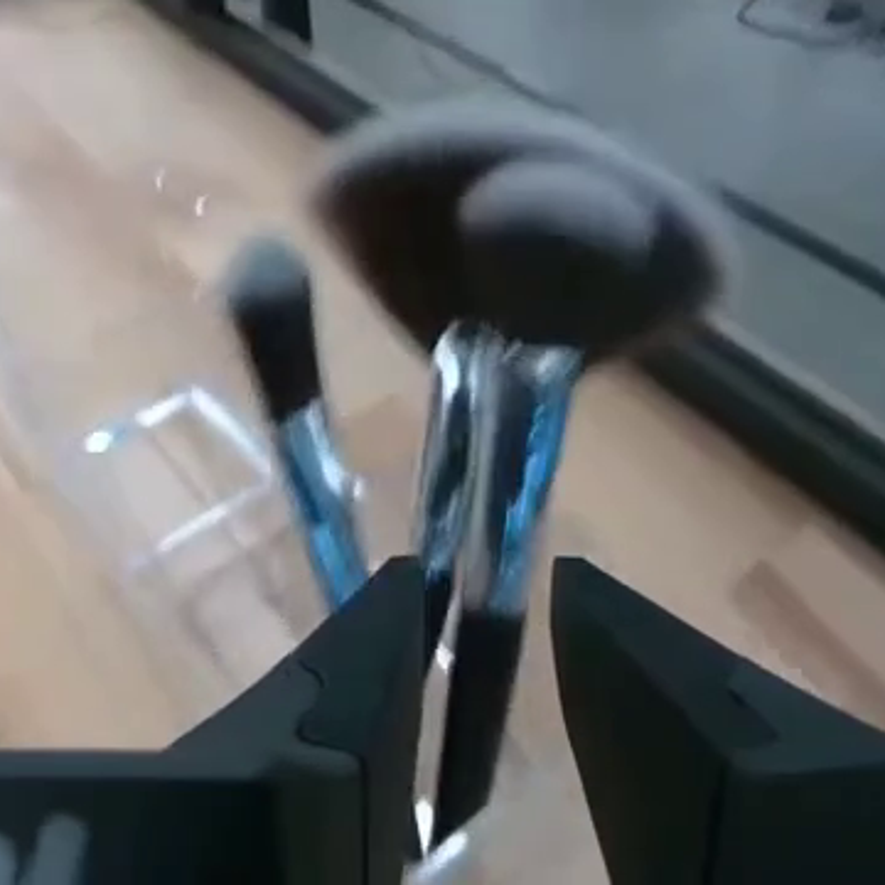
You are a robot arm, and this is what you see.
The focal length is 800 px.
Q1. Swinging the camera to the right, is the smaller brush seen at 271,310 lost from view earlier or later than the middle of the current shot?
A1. earlier

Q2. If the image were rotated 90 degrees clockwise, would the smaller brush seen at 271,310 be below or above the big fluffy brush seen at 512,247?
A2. above

